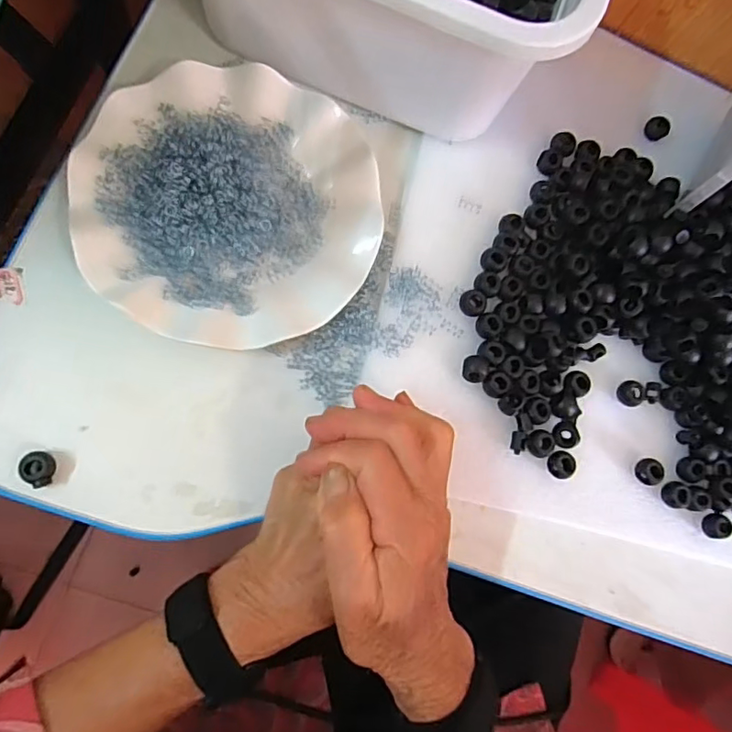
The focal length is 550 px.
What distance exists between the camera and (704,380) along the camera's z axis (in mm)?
381

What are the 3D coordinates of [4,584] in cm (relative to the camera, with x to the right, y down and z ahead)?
(-56.5, 34.2, 86.1)

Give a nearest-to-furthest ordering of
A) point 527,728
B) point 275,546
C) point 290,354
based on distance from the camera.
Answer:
point 275,546
point 290,354
point 527,728

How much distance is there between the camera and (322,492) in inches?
10.62

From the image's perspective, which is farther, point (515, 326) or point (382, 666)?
point (515, 326)

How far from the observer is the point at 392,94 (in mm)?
354

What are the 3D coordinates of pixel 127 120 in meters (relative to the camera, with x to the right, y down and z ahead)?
(-0.146, -0.151, 0.339)

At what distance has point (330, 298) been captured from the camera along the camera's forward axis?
1.137ft

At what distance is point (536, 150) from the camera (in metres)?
0.406

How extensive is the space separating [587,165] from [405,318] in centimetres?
18.2

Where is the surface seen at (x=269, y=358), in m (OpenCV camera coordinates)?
(-0.061, -0.005, 0.349)

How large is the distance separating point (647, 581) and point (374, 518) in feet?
0.752

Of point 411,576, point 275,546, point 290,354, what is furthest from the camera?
point 290,354

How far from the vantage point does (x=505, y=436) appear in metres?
0.359

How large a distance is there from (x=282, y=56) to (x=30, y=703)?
1.288 ft

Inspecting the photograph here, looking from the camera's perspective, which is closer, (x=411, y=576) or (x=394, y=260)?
(x=411, y=576)

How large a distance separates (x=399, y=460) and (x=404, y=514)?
26mm

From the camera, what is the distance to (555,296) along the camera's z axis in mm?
368

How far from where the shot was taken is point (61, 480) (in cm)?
31.3

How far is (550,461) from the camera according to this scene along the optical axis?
360 millimetres

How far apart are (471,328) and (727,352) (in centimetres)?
17.2

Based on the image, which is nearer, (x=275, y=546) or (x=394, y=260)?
(x=275, y=546)

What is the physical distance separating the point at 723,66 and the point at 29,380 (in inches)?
22.55
